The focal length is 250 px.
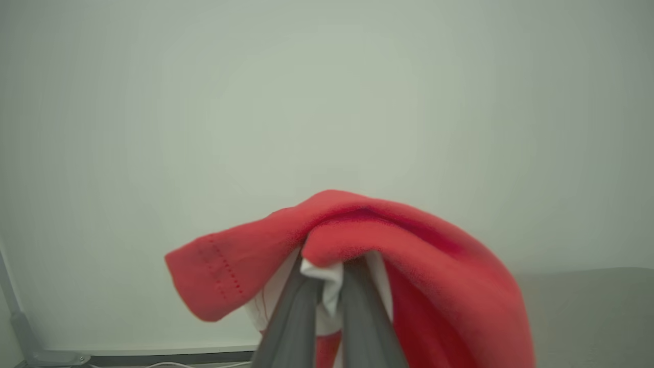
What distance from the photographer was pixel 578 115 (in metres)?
0.763

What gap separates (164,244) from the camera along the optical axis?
0.791 metres

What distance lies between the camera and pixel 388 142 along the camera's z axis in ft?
2.470

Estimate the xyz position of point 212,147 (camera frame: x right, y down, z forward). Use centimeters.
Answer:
(-33.2, -15.9, 73.8)

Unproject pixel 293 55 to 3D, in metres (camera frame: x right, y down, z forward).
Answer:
(-0.087, -0.406, 0.691)

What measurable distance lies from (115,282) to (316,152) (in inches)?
31.26

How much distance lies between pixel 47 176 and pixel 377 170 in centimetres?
100.6

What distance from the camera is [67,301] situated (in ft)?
2.669

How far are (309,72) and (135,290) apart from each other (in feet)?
2.942

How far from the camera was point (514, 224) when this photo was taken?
0.843 meters

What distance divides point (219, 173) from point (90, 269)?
1.815ft

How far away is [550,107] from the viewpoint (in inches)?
29.57

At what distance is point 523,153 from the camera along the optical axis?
30.69 inches

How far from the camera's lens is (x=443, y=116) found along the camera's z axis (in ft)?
2.431

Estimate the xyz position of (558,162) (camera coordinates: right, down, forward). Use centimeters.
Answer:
(77.8, -12.9, 79.6)

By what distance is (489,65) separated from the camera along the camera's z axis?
2.331ft

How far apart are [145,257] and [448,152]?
1021 millimetres

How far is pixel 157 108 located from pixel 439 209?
2.962ft
